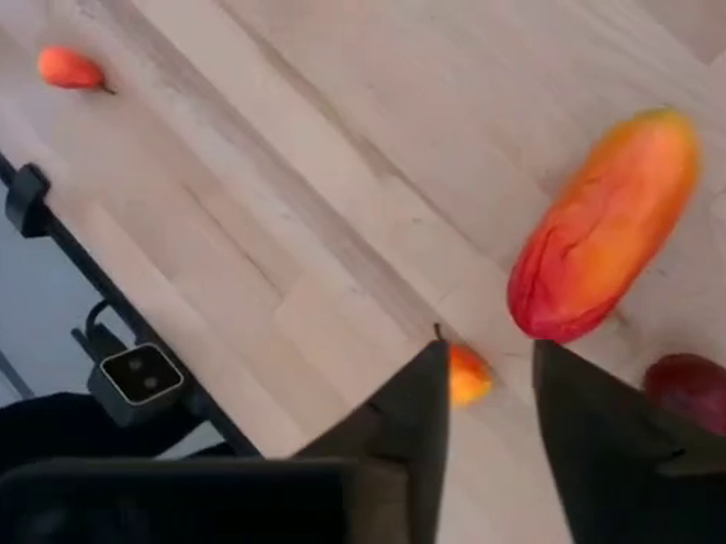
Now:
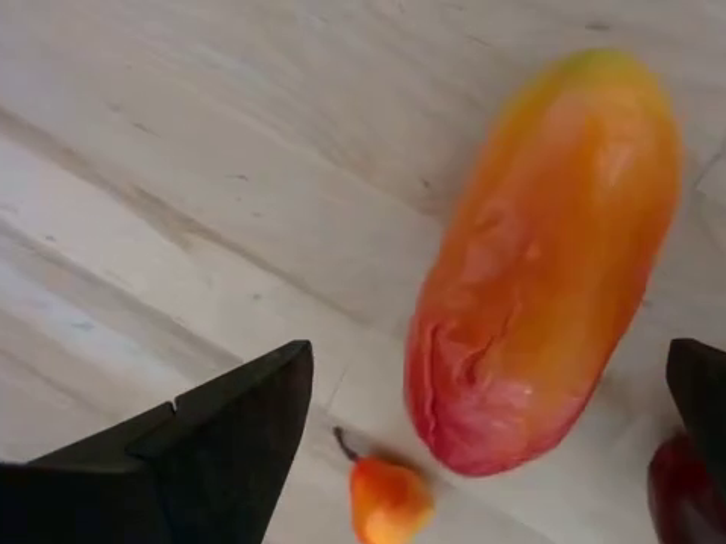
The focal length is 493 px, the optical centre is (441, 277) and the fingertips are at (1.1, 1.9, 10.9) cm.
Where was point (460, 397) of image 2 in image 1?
[552, 272]
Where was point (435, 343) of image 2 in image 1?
[548, 237]
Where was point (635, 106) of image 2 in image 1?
[679, 140]
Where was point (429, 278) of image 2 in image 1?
[550, 208]
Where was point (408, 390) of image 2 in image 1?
[515, 276]
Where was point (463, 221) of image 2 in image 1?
[577, 180]
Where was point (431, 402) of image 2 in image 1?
[534, 273]
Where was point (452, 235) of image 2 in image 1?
[568, 186]
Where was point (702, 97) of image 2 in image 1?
[719, 157]
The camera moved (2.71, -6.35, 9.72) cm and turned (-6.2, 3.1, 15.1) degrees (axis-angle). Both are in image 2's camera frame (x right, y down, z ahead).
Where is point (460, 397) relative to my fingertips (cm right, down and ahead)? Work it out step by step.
In image 1: (552, 272)
Lens distortion: small
Corrected for the turn = (552, 272) rotated by (6.2, -3.1, -15.1) degrees = (513, 194)
Shift in y = 194 − 397 = -203 px
Pixels from centre = 194 − 277 = -83 px
Depth = (focal length × move down − pixels from centre × move ahead) / shift = (493 × (-6.35) − (-83) × 9.72) / (-203) = (-3130.55 − (-806.76)) / (-203) = -2323.79 / (-203) = 11.4 cm
Right of the camera = (x − centre x) × depth / focal length = (460 − 441) × 11.4 / 493 = 0.4 cm
Down from the camera = (y − centre y) × depth / focal length = (397 − 277) × 11.4 / 493 = 2.8 cm
Offset = (right, down, depth) − fingertips = (0.4, 2.8, 11.4) − (1.1, 1.9, 10.9) = (-0.7, 0.9, 0.5) cm
Between the fingers? maybe
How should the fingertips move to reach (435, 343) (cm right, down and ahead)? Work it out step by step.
In image 1: (548, 237)
Lens distortion: small
Corrected for the turn = (548, 237) rotated by (6.2, -3.1, -15.1) degrees = (501, 160)
Shift in y = 160 − 343 = -183 px
Pixels from centre = 160 − 277 = -117 px
Depth = (focal length × move down − pixels from centre × move ahead) / shift = (493 × (-6.35) − (-117) × 9.72) / (-183) = (-3130.55 − (-1137.24)) / (-183) = -1993.31 / (-183) = 10.9 cm
Right of the camera = (x − centre x) × depth / focal length = (435 − 441) × 10.9 / 493 = -0.1 cm
Down from the camera = (y − centre y) × depth / focal length = (343 − 277) × 10.9 / 493 = 1.5 cm
Offset = (right, down, depth) − fingertips = (-0.1, 1.5, 10.9) − (1.1, 1.9, 10.9) = (-1.2, -0.4, 0.0) cm
Between the fingers? yes
